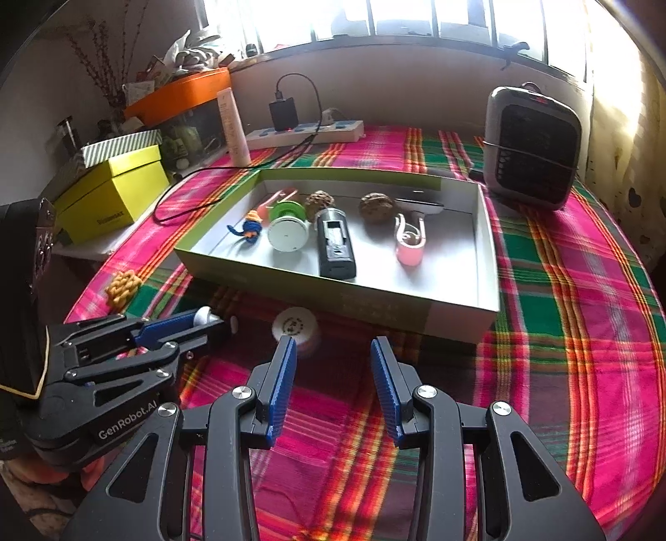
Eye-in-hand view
Given pixel [242, 304] and pixel [451, 125], the farther one from the lens is pixel [451, 125].
Checking pixel [523, 341] against pixel [244, 77], the one with less depth is pixel [523, 341].
Of pixel [448, 160] and pixel [164, 304], the one farther from the camera is pixel [448, 160].
Looking through the camera, pixel [192, 313] is about 16.3 cm away.
